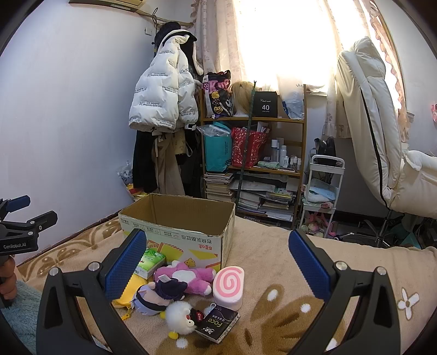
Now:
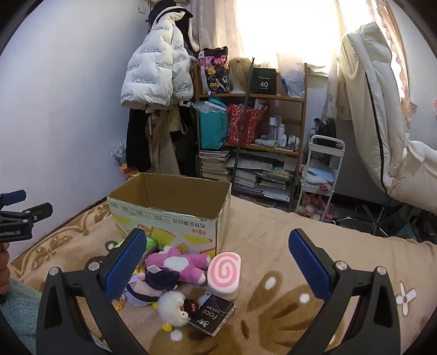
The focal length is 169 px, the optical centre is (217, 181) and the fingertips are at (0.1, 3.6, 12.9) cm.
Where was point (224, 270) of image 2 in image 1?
[229, 282]
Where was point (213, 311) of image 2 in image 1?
[218, 319]
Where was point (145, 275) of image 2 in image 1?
[156, 285]
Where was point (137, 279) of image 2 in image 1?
[147, 288]
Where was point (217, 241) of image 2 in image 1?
[222, 256]
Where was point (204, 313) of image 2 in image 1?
[209, 321]
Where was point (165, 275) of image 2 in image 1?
[174, 285]
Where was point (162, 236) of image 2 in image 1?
[171, 251]
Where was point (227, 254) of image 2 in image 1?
[232, 268]
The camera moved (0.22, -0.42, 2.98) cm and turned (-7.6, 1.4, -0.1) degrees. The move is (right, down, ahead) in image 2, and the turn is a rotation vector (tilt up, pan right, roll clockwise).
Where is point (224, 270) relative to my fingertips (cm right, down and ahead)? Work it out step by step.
Same point in image 1: (229, 282)
Lens distortion: too large to triangulate
Estimated depth ≈ 24.5 cm
Right of the camera ≈ 1.2 cm
Down from the camera ≈ 14.4 cm
Offset = (right, down, depth) - fingertips = (1.2, 14.4, 24.5) - (0.1, 3.6, 12.9) = (1.1, 10.8, 11.6) cm
Between the fingers? no
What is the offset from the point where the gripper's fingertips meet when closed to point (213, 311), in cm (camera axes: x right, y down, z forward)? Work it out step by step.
Same point in image 1: (218, 319)
Lens distortion: too large to triangulate
Estimated depth ≈ 19.9 cm
Right of the camera ≈ -0.6 cm
Down from the camera ≈ 19.6 cm
Offset = (right, down, depth) - fingertips = (-0.6, 19.6, 19.9) - (0.1, 3.6, 12.9) = (-0.7, 16.0, 7.0) cm
Between the fingers? no
